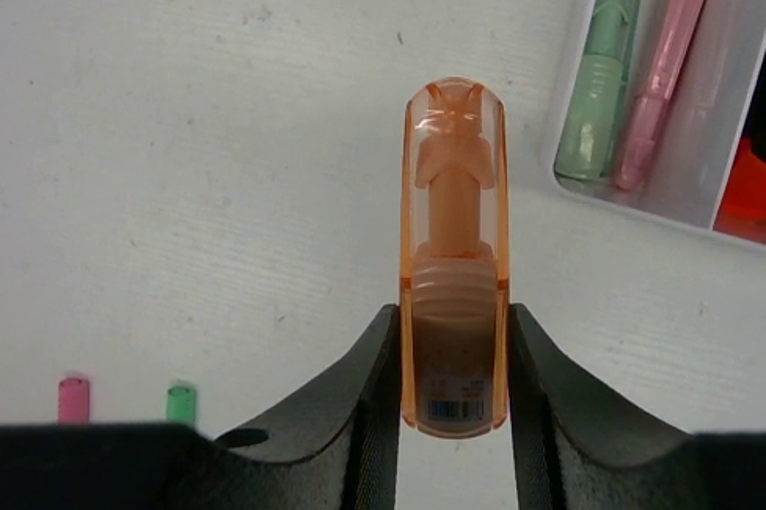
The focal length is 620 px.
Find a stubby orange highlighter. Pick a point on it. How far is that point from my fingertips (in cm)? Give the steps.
Where the fingertips would meet: pixel (457, 302), depth ≈ 14.9 cm
Stubby orange highlighter: pixel (455, 206), depth ≈ 12.6 cm
Ahead = object depth - fingertip depth = 12.6 - 14.9 = -2.3 cm
Right of the fingertips ≈ 0.0 cm
Down from the fingertips ≈ -2.2 cm
Distance = √(ahead² + right² + down²) = √((-2.3)² + 0.0² + (-2.2)²) = 3.2 cm
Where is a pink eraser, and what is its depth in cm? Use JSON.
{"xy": [76, 389], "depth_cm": 29.1}
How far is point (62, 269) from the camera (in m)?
0.29
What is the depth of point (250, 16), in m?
0.26
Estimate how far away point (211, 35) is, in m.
0.27
